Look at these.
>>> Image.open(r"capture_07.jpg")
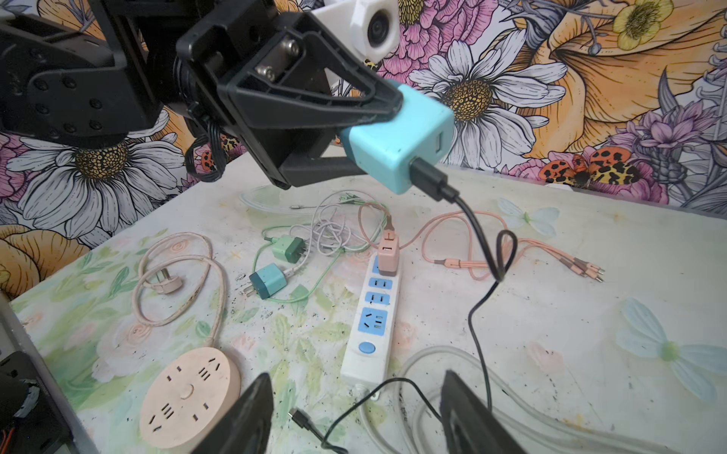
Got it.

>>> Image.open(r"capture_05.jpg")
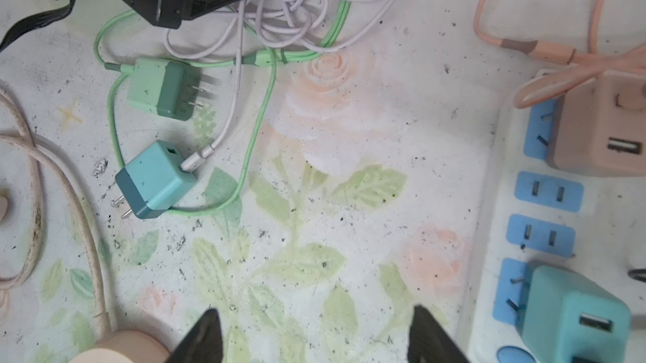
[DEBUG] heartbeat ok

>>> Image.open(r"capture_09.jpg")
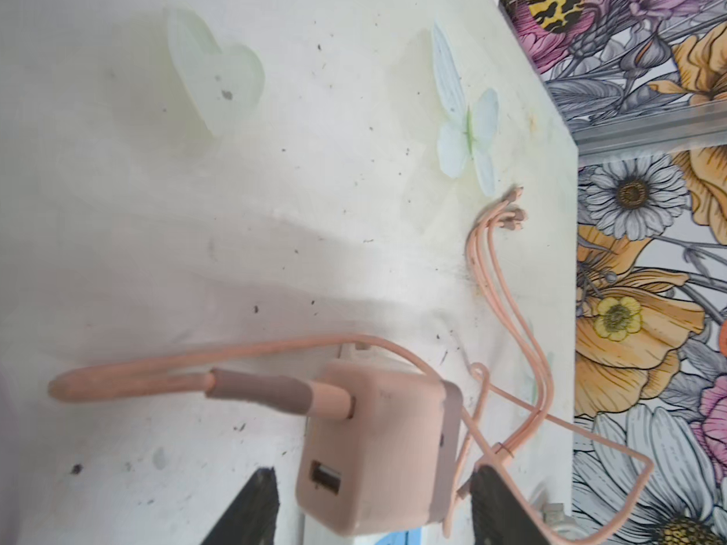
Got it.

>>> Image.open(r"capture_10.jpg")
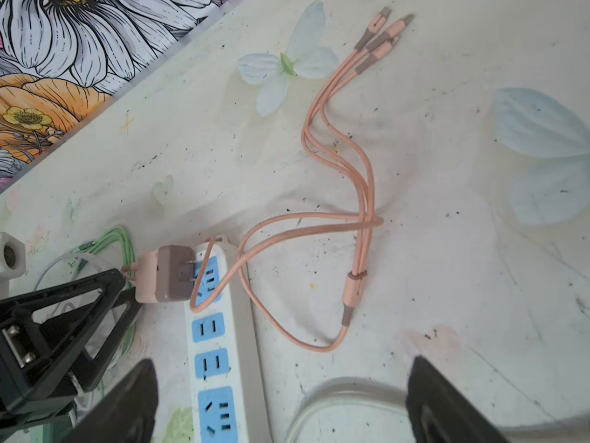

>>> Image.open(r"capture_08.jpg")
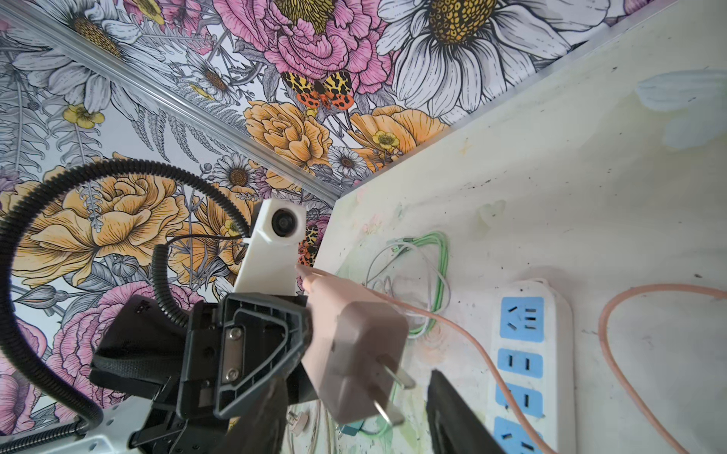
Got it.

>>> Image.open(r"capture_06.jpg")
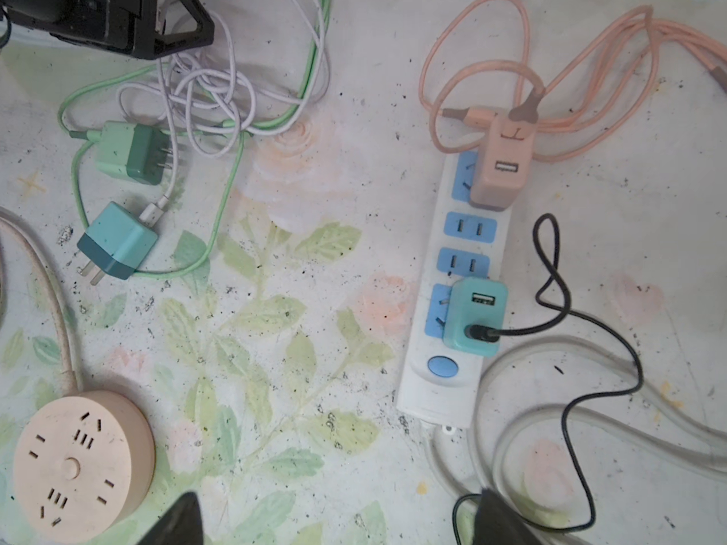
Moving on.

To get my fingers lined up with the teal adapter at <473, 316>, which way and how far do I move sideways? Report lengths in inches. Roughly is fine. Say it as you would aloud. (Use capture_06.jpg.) three inches to the right
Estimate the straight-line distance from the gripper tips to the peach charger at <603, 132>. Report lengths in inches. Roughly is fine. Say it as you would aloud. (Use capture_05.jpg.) six inches
